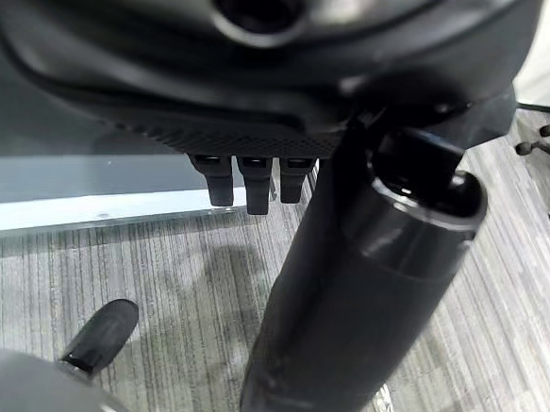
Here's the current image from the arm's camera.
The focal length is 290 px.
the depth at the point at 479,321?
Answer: 84.5 cm.
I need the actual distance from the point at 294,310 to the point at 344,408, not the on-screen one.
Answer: 3.7 cm.
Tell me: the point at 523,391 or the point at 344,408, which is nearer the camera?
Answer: The point at 344,408.
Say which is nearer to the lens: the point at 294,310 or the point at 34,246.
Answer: The point at 294,310.
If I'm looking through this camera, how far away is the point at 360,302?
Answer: 6.5 cm.
